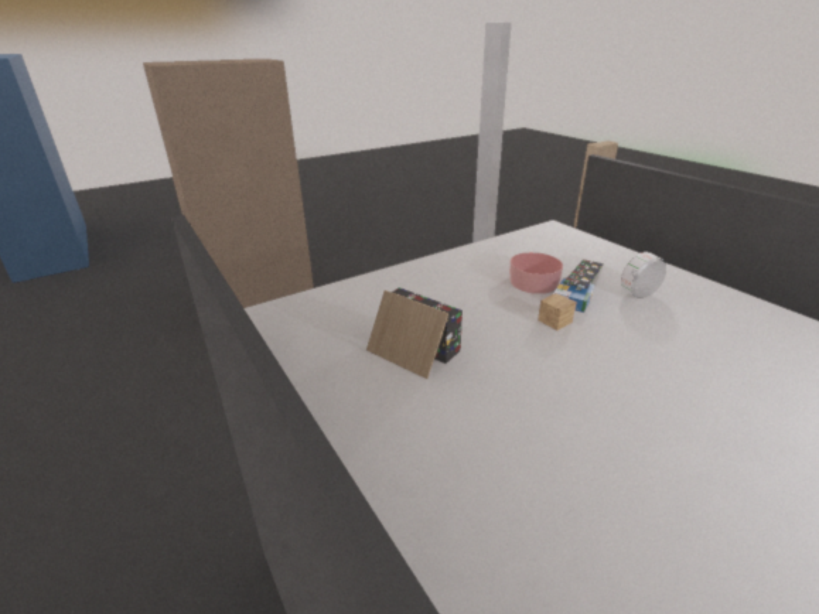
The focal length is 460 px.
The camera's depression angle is 31°.
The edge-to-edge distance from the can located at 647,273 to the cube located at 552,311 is 0.144 meters.
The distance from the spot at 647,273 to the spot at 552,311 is 0.218 meters.
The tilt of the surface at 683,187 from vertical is 0°.
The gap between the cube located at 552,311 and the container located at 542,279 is 0.067 meters.
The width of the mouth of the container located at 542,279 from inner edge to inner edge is 0.102 meters.
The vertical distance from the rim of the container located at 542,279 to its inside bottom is 0.043 meters.
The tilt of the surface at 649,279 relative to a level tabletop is 90°.
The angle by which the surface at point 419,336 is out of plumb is 30°.
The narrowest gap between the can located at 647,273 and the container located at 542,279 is 0.108 meters.
